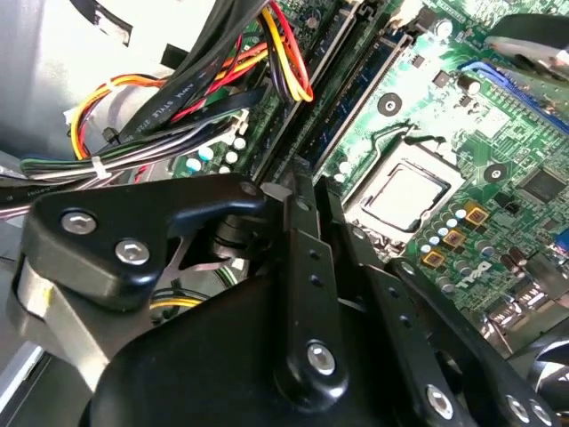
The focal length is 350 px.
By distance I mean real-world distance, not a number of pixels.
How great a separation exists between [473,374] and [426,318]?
20 millimetres

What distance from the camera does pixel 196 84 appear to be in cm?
11.0

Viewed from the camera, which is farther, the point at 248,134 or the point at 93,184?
the point at 248,134

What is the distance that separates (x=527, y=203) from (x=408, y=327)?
6.66 inches

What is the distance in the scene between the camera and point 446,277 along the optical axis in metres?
0.233

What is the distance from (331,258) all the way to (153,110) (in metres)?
0.077

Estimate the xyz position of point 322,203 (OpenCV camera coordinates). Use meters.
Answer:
(0.016, -0.003, 0.145)

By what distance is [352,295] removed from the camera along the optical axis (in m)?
0.099

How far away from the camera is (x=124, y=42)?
11.8 cm

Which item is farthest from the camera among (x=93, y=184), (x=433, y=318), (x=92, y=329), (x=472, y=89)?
(x=472, y=89)

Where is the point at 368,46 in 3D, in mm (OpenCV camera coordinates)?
(37, -72, 153)

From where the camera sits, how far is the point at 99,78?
0.188 metres

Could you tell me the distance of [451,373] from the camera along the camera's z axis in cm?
9.4

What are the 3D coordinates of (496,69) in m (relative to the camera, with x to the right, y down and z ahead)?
(0.090, -0.060, 0.148)

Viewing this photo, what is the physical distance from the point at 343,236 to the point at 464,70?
106 millimetres

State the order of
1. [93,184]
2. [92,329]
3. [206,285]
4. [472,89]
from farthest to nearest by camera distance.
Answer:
[206,285], [472,89], [93,184], [92,329]

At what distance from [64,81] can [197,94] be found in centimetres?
12.0

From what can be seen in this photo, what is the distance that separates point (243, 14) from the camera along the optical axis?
9.2 cm

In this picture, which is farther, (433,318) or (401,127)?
(401,127)

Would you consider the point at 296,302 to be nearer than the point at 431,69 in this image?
Yes

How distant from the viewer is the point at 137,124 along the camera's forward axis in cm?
12.4

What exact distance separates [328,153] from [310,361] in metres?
0.121

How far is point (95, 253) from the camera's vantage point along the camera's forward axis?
65mm
